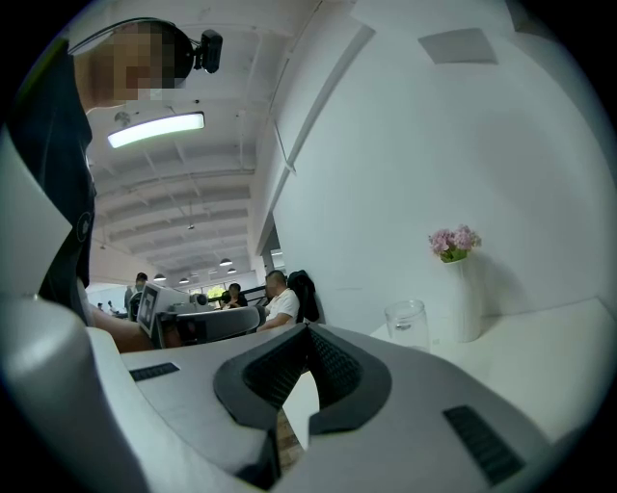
Q: The cup or the point at x=212, y=134, which one's closer?
A: The cup.
